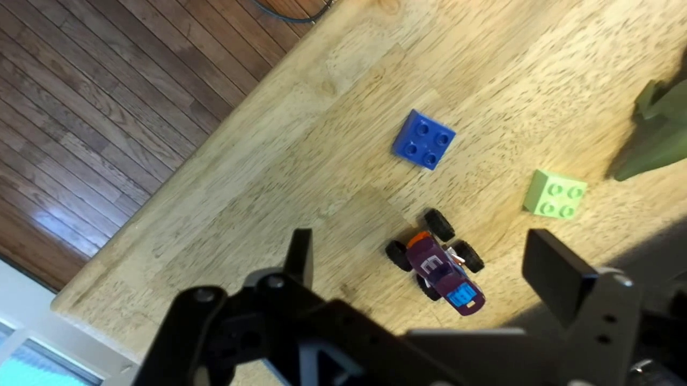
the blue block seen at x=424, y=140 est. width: 3.6cm
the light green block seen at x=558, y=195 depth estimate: 29.5cm
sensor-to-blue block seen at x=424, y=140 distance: 28.0cm
